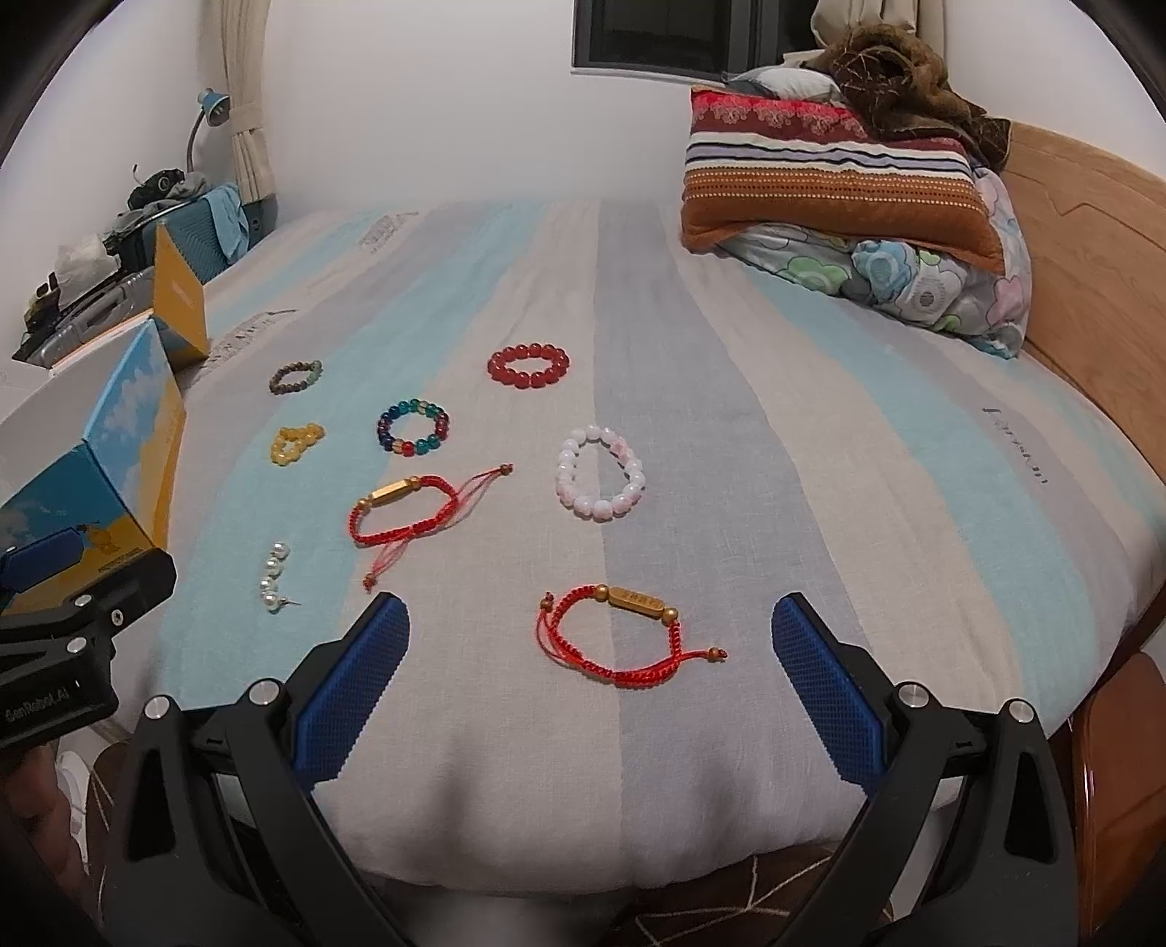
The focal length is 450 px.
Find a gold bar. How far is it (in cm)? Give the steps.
Position in the image: (625, 599)
Endpoints: (608, 593), (663, 610)
Span in pixels = sqrt((663 - 608)^2 + (610 - 593)^2) = 58 px
Physical span: about 3.0 cm
Distance = focal length * physical span / span in pixels = 450 * 3.0 / 58 = 23.3 cm
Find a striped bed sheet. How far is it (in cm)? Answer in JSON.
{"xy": [969, 524], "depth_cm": 27.5}
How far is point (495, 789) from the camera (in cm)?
15.5
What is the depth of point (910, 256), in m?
0.578
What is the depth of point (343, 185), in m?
0.995
